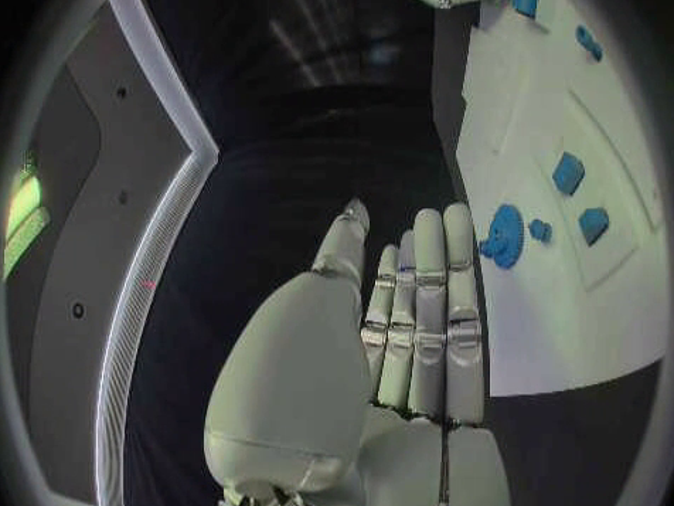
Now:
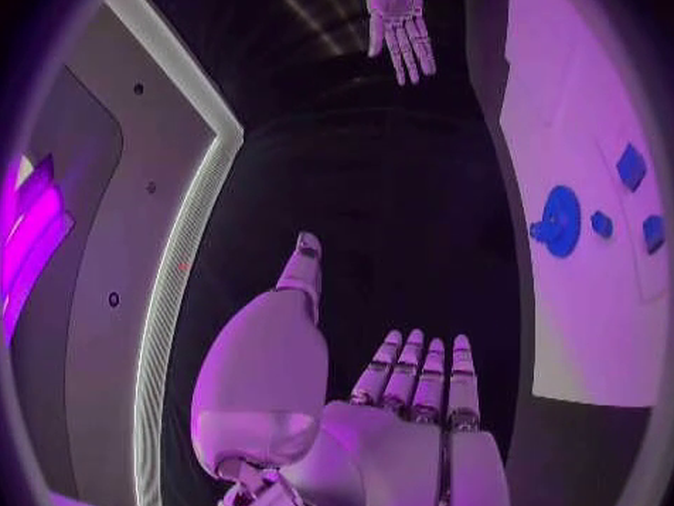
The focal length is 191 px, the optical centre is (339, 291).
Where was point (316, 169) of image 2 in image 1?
[287, 196]
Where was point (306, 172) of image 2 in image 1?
[277, 198]
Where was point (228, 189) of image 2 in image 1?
[199, 209]
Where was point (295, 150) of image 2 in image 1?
[267, 176]
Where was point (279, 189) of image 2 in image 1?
[250, 213]
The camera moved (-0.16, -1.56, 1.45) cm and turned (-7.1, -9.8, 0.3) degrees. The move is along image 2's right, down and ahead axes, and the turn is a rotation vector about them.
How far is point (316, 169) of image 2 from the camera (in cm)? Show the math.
Same point in image 1: (287, 196)
Lens distortion: too large to triangulate
Depth by eye ≈ 86.3 cm
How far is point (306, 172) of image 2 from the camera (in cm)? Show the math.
Same point in image 1: (277, 198)
Lens distortion: too large to triangulate
Depth by eye ≈ 88.7 cm
